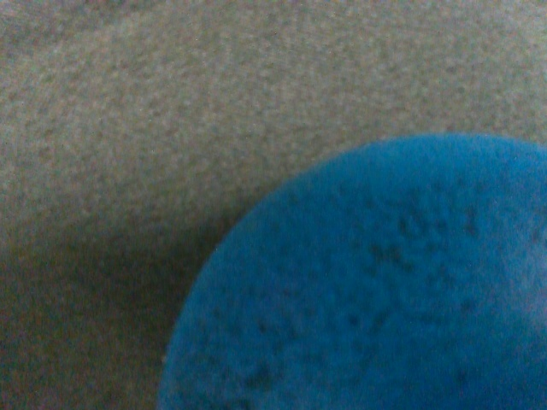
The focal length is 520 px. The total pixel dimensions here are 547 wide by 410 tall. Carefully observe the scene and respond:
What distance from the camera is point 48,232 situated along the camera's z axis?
0.09 meters

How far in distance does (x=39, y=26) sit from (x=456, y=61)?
0.07m

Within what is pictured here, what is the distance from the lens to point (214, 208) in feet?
0.29

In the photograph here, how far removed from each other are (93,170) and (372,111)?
4.8cm

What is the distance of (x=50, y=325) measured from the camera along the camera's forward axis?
3.50 inches

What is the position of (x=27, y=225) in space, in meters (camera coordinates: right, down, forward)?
(-0.042, 0.003, 0.089)

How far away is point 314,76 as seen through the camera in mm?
88

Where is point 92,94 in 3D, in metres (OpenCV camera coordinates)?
(-0.031, -0.019, 0.089)

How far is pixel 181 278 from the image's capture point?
89 millimetres

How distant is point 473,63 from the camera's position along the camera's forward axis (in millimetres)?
88

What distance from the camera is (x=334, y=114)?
0.290 ft

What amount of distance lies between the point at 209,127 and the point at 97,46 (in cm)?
2.3

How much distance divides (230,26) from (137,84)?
0.73 inches

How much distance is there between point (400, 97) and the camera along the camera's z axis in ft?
0.29

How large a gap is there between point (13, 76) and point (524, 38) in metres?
0.09

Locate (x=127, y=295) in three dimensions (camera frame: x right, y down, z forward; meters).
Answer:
(-0.025, 0.015, 0.089)

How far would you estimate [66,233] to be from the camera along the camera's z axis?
8.9 centimetres

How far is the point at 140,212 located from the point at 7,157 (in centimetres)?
2.4
